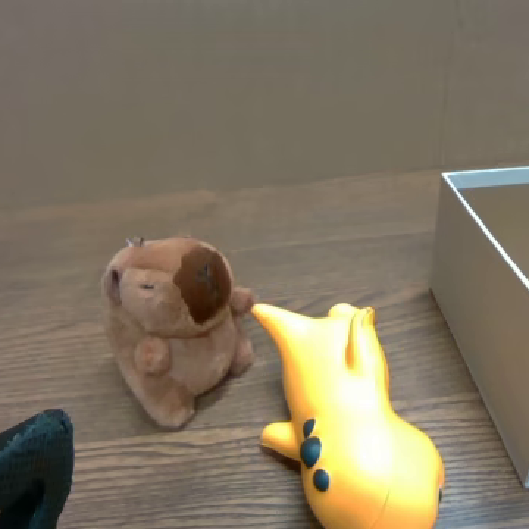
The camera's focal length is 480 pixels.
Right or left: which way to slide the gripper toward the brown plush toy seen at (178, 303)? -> Left.
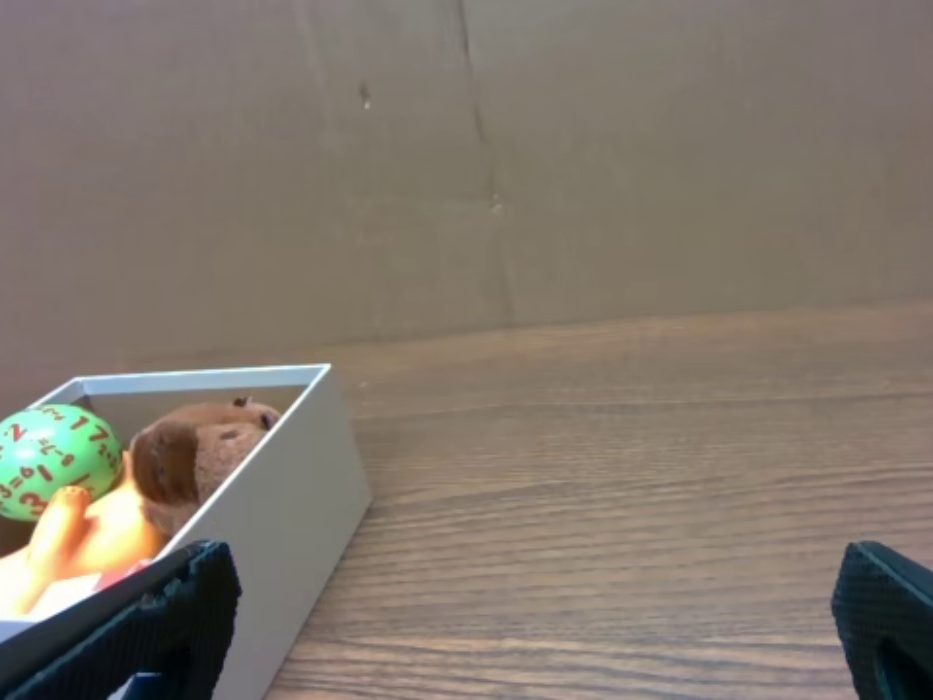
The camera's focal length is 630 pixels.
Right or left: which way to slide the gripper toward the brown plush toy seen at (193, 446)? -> Left.
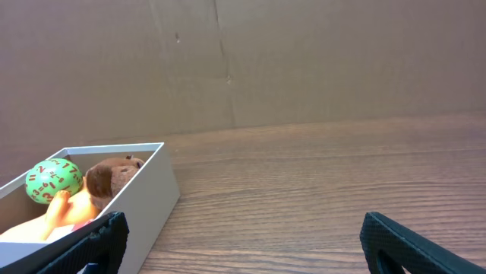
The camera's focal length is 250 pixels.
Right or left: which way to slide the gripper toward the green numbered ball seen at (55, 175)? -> Left.
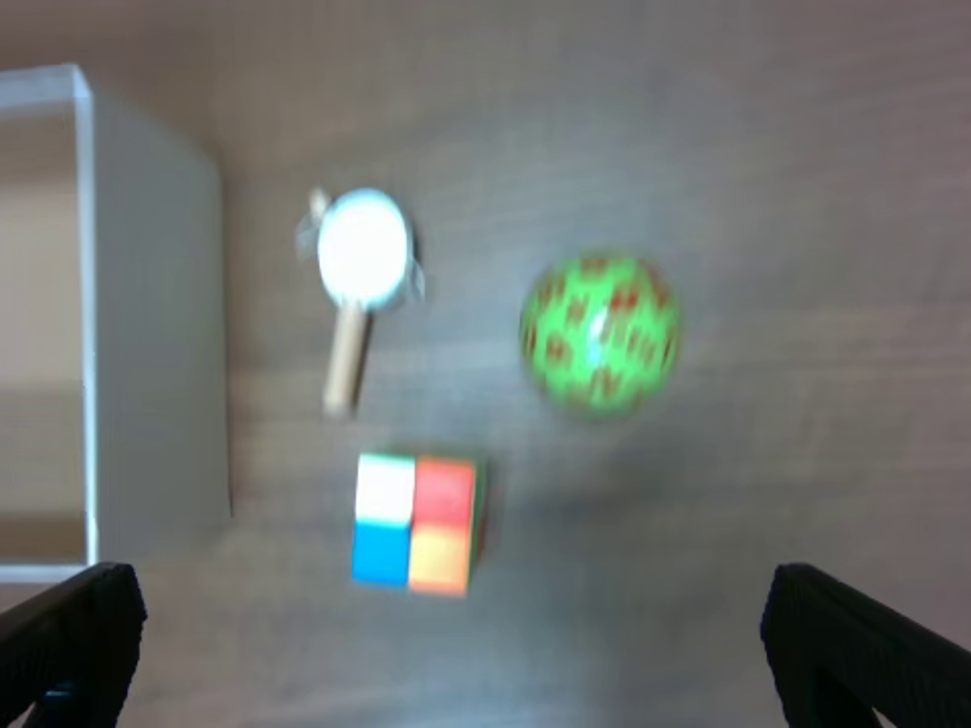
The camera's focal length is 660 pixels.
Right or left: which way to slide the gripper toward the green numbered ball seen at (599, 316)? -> Right.
